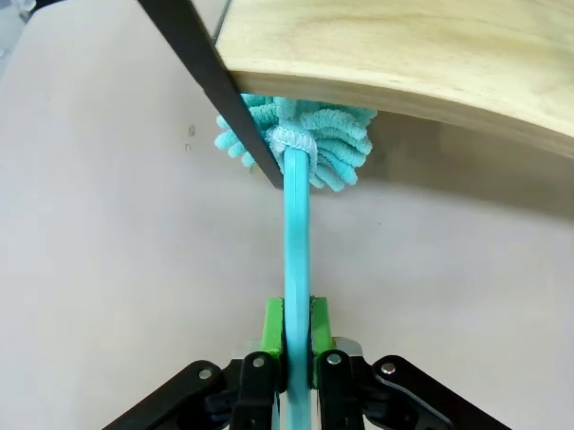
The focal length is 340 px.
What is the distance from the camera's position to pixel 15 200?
0.908 feet

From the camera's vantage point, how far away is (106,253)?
0.255 metres

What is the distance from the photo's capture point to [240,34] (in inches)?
3.41

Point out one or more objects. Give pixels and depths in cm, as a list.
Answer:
- black leg (206, 71): 8.3 cm
- duster (299, 222): 12.6 cm

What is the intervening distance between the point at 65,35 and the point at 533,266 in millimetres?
514

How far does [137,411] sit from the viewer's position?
8.0cm

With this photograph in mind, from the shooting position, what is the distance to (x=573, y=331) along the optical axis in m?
0.200

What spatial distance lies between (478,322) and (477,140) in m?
0.136

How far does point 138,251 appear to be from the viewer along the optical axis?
25.1 cm

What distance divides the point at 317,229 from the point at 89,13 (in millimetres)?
350

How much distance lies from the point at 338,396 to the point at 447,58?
97 millimetres

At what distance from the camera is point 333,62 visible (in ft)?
0.270

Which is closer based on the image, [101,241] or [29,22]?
[101,241]

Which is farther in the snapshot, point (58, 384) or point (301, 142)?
point (58, 384)

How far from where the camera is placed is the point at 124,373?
0.240 meters

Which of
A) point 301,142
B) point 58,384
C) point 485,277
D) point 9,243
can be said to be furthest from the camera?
point 9,243

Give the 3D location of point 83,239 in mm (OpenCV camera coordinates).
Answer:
(-174, 20, 259)

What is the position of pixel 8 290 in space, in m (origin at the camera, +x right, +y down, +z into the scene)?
(-0.288, 0.077, 0.265)
